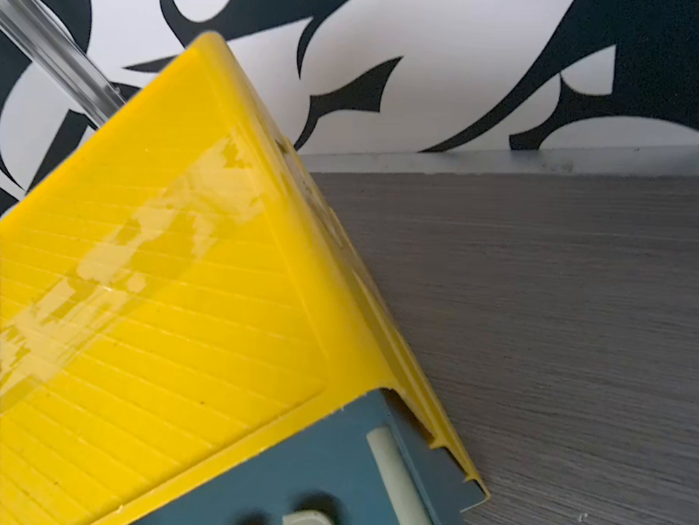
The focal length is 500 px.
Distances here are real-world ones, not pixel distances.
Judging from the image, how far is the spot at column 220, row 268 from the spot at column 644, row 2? 28.8 centimetres.
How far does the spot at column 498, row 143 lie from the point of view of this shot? 44.6 centimetres.
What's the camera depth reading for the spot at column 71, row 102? 52.2 centimetres.
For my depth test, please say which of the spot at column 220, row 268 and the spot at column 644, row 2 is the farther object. The spot at column 644, row 2.
